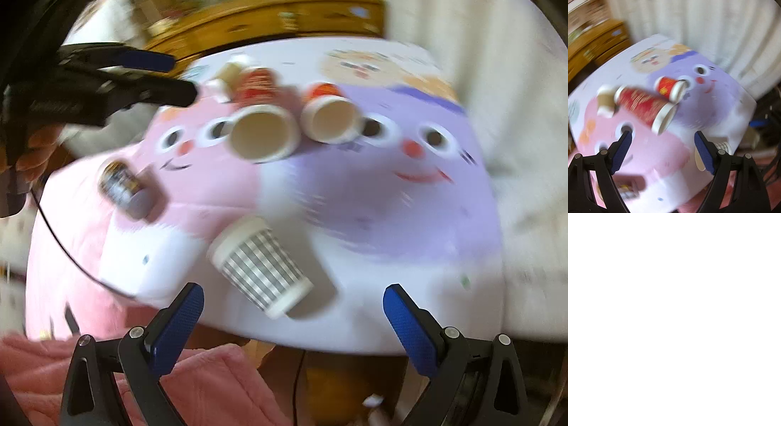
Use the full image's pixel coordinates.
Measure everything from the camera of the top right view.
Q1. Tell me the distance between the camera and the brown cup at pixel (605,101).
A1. 0.251 metres

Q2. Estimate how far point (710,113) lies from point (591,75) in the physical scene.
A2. 0.546 metres

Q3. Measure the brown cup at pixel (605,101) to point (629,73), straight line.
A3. 0.162 metres

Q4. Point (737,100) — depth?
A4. 0.339 metres

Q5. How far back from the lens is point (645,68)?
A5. 0.369 metres

